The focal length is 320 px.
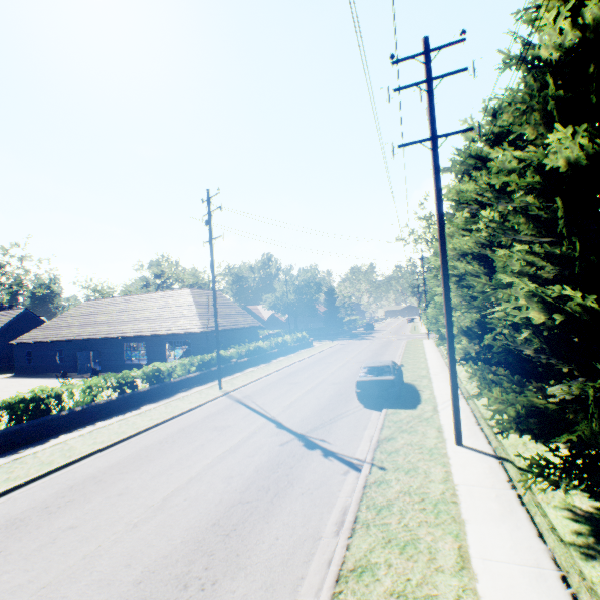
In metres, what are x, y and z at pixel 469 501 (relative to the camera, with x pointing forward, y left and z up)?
(6.51, -3.46, -4.11)

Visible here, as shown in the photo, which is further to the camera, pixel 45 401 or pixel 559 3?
pixel 45 401

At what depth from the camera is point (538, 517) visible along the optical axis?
232 inches

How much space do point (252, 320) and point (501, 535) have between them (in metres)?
32.1

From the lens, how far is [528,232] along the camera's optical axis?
22.8ft

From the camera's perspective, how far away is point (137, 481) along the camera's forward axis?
8.35m

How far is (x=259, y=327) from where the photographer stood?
36.8 m

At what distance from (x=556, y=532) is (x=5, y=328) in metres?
54.4

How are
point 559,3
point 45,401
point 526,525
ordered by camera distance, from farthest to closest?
point 45,401
point 559,3
point 526,525

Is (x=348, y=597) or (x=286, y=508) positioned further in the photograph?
(x=286, y=508)

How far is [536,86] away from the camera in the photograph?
668cm

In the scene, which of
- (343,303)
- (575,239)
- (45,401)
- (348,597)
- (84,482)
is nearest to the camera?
(348,597)

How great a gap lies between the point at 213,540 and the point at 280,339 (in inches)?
1199

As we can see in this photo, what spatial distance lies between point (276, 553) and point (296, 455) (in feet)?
12.8

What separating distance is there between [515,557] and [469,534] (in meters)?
0.70

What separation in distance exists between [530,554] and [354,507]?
9.63 ft

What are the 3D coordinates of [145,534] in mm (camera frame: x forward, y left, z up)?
(6190, 3066, -4647)

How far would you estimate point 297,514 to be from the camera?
6.58m

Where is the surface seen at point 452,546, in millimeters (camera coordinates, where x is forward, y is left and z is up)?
(5279, -2539, -4102)

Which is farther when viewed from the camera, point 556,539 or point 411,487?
point 411,487

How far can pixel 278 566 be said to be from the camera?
5.20 meters

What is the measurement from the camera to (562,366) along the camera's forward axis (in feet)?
21.8

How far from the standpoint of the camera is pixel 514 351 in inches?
315
